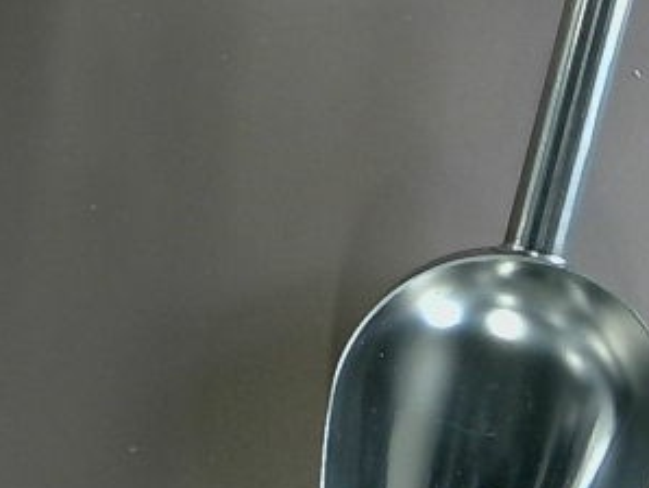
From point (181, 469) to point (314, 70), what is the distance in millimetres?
134

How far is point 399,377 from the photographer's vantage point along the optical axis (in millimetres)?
294

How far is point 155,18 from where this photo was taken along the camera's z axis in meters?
0.33

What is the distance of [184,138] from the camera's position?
32.6 cm

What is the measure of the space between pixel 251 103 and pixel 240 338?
0.08m

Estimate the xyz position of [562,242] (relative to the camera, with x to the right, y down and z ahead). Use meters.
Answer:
(0.067, 0.000, 0.283)

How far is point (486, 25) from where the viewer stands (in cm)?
32.8

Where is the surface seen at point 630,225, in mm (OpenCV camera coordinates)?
(100, -6, 328)

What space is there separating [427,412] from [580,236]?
80mm

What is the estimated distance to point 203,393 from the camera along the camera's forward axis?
1.070 ft

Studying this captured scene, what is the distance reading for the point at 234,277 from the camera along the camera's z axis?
0.33 meters

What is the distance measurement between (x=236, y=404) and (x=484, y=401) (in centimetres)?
8.0

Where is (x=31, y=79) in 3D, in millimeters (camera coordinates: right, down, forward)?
(-95, -53, 326)

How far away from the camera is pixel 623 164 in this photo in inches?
12.92

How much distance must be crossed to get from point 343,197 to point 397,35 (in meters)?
0.06

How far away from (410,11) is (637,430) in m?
0.15

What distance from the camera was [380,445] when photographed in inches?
11.72

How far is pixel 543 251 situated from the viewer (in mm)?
282
